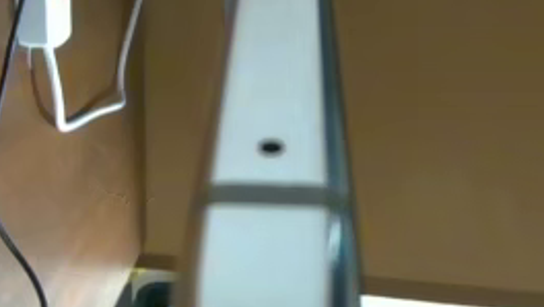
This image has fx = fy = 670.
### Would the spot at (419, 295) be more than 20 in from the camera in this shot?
Yes.

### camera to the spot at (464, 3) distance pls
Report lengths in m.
0.841 m.

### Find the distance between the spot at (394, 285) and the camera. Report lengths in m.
0.995 m.

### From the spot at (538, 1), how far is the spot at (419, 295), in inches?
17.8 in.

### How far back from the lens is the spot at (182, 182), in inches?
38.7 in.

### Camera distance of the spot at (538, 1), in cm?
82.9 cm.

